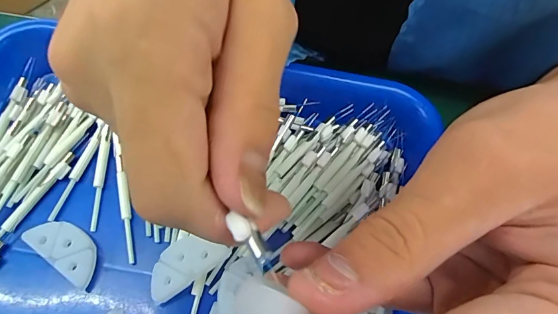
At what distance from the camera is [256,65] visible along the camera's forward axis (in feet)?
0.365

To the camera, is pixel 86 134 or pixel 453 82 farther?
pixel 453 82

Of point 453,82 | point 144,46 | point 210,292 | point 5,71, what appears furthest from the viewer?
point 453,82

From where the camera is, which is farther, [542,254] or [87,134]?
[87,134]

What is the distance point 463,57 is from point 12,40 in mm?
250

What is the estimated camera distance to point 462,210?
97 millimetres

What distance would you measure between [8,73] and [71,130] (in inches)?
1.82

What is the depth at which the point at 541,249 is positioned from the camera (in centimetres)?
9.9

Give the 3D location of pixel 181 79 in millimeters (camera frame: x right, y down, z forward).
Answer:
(-24, -19, 96)

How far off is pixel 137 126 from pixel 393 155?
0.153 m

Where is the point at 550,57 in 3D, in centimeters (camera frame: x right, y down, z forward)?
(14.0, -5.1, 20.8)

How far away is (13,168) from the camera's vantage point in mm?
189

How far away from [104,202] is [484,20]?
20.9 centimetres

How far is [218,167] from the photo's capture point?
102mm

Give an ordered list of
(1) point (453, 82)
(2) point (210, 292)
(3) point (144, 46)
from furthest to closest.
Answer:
(1) point (453, 82) → (2) point (210, 292) → (3) point (144, 46)

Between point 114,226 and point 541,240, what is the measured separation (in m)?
0.173

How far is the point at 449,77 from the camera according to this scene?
0.801 feet

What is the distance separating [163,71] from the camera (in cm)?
9.4

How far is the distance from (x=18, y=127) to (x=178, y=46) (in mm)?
153

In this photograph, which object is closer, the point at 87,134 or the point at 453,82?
the point at 87,134

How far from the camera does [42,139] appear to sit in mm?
197

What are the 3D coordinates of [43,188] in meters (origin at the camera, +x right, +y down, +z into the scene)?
(-0.120, 0.016, 0.191)

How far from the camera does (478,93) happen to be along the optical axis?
0.812ft
